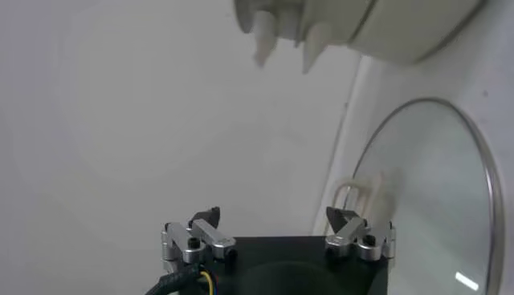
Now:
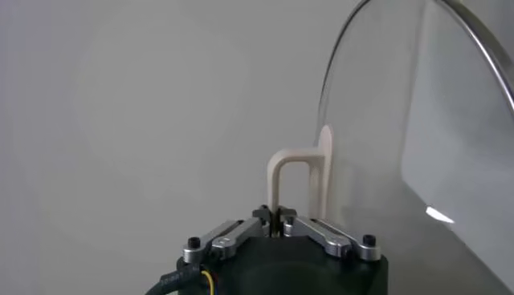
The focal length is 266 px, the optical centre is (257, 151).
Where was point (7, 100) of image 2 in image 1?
[0, 75]
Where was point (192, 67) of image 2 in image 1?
[161, 97]
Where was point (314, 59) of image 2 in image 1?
[258, 120]
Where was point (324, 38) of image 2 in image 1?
[269, 107]
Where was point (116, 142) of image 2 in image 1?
[75, 136]
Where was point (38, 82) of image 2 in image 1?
[34, 69]
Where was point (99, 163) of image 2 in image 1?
[54, 150]
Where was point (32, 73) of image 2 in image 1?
[32, 61]
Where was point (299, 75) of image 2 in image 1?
[244, 129]
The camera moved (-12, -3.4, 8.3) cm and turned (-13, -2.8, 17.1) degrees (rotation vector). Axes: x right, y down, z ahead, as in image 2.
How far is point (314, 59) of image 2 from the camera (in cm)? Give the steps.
Match in image 1: (258, 120)
Lens distortion: small
Corrected for the turn = (258, 120) rotated by (13, 2.8, -17.1) degrees = (252, 56)
Disparity in x = 252 − 314 = -62 px
Pixels from centre = 252 − 257 = -5 px
Depth = (focal length × move right − pixels from centre × move ahead) / disparity = (266 × (-12) − (-5) × 8.3) / (-62) = (-3192 − (-41.5)) / (-62) = -3150.5 / (-62) = 50.8 cm
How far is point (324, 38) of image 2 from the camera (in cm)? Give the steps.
Match in image 1: (269, 107)
Lens distortion: small
Corrected for the turn = (269, 107) rotated by (13, 2.8, -17.1) degrees = (259, 38)
Disparity in x = 259 − 324 = -65 px
Pixels from centre = 259 − 257 = 2 px
Depth = (focal length × move right − pixels from centre × move ahead) / disparity = (266 × (-12) − 2 × 8.3) / (-65) = (-3192 − 16.6) / (-65) = -3208.6 / (-65) = 49.4 cm
